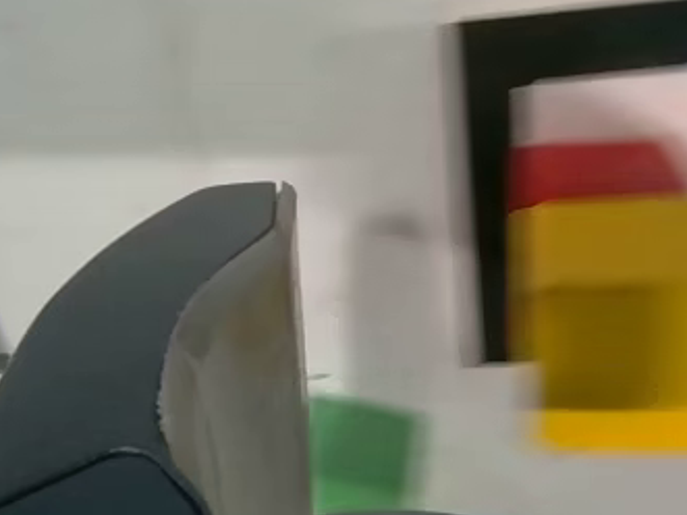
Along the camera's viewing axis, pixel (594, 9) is 8 in out.
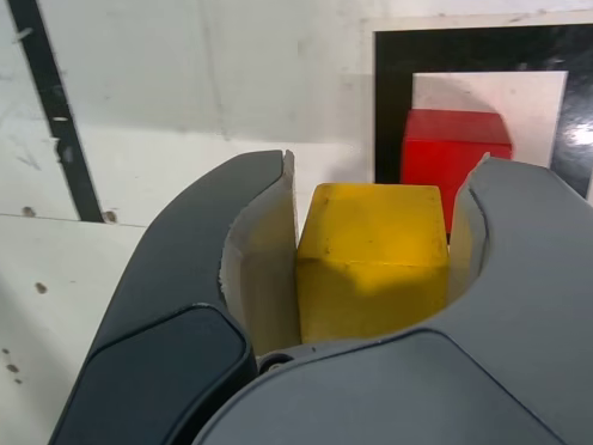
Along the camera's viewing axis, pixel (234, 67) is 9 in out.
